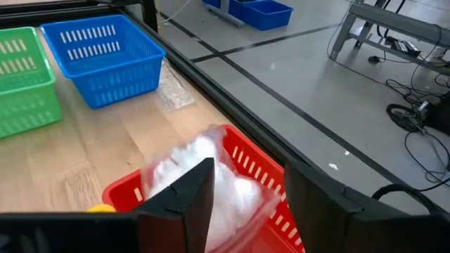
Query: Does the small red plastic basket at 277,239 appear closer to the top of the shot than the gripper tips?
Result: no
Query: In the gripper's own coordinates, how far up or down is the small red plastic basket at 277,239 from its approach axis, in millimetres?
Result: down: 100
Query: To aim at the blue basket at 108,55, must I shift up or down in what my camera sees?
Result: up
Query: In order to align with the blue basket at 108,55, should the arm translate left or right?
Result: left
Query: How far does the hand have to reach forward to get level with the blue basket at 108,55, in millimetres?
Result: 288
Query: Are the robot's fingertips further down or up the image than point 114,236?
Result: up
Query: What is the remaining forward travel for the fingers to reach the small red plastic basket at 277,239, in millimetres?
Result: 49
